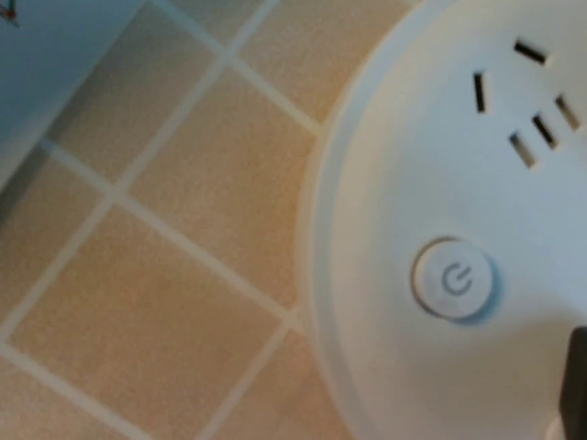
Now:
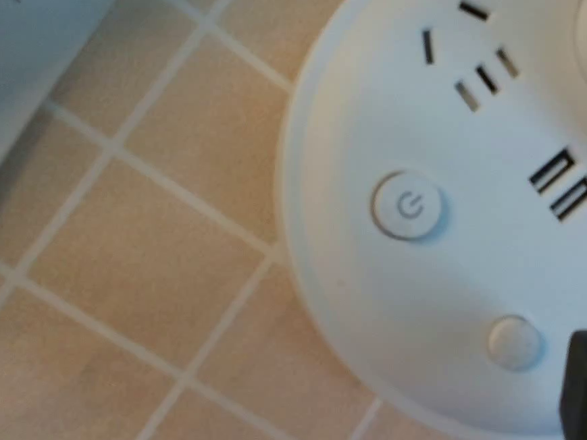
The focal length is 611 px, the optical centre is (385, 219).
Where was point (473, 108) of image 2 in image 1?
[529, 164]
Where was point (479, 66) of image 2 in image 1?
[536, 116]
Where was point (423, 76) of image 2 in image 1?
[474, 126]
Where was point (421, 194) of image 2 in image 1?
[469, 266]
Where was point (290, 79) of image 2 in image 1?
[318, 121]
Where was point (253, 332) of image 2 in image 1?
[264, 409]
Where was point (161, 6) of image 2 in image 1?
[177, 38]
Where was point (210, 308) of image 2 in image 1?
[216, 380]
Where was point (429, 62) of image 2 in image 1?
[480, 110]
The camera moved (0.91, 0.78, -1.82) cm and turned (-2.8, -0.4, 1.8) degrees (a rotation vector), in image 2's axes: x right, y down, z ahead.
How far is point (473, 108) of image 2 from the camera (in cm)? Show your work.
In image 1: (529, 164)
Lens distortion: small
Corrected for the turn = (529, 164) rotated by (2.8, 0.4, -1.8) degrees = (532, 129)
Shift in x = 532 - 473 = 59 px
Pixels from centre = 532 - 385 = 147 px
Depth = (focal length * move right - pixels from centre * move ahead) / shift = (611 * 0.91 - 147 * (-1.82)) / 59 = (556.01 - (-267.54)) / 59 = 823.55 / 59 = 14.0 cm
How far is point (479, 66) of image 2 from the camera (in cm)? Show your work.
In image 1: (536, 116)
Lens distortion: small
Corrected for the turn = (536, 116) rotated by (2.8, 0.4, -1.8) degrees = (538, 80)
Shift in x = 538 - 479 = 59 px
Pixels from centre = 538 - 385 = 153 px
Depth = (focal length * move right - pixels from centre * move ahead) / shift = (611 * 0.91 - 153 * (-1.82)) / 59 = (556.01 - (-278.46)) / 59 = 834.47 / 59 = 14.1 cm
